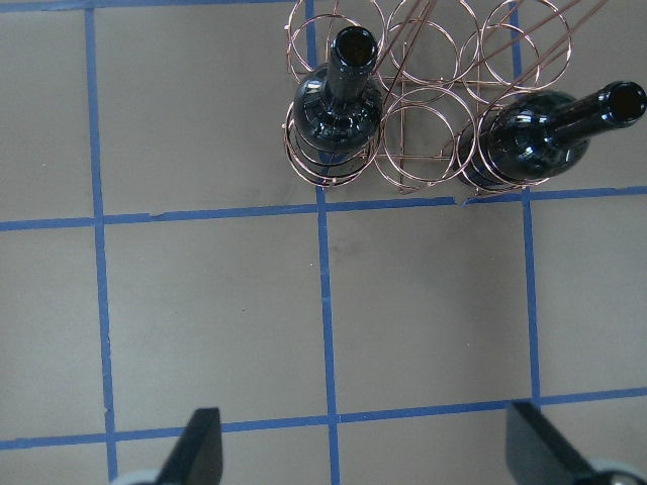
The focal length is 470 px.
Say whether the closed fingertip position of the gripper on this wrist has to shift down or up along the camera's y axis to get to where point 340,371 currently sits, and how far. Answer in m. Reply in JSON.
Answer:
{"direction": "down", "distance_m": 0.089}

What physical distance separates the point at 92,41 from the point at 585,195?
0.586 m

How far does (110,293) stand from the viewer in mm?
512

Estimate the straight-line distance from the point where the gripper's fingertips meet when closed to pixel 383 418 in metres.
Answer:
0.403

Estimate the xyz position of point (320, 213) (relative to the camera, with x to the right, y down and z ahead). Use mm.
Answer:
(-10, -29, 527)

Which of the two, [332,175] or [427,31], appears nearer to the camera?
[332,175]

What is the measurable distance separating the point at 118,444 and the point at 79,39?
0.447 metres

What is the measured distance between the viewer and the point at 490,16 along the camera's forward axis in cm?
50.4

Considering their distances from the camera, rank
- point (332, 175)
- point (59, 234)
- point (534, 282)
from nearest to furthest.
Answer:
point (332, 175)
point (59, 234)
point (534, 282)

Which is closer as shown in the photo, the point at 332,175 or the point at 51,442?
the point at 332,175

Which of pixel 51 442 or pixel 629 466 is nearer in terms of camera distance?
pixel 51 442

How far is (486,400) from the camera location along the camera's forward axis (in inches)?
21.24

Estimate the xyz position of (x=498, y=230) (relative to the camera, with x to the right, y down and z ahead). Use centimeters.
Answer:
(19.6, -1.0, 54.0)

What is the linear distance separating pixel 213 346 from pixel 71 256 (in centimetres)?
18.4

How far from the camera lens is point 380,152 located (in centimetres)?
53.1

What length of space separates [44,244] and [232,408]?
273 mm

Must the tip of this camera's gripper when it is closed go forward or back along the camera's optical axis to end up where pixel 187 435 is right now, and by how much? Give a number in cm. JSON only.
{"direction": "back", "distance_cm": 3.5}

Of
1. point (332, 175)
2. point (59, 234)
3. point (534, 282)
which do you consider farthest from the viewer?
point (534, 282)

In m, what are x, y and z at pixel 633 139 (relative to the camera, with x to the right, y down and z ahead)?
(0.360, -0.118, 0.551)

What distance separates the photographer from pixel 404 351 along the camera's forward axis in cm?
53.3

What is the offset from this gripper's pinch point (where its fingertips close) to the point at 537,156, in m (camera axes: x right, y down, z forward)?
(0.156, -0.127, 0.214)

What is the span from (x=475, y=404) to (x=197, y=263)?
0.356m

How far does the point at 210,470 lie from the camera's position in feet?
0.432

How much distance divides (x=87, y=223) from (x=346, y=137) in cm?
32.1

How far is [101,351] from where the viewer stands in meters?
0.512

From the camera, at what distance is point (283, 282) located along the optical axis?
52.5 centimetres

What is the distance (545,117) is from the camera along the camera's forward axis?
14.29 inches
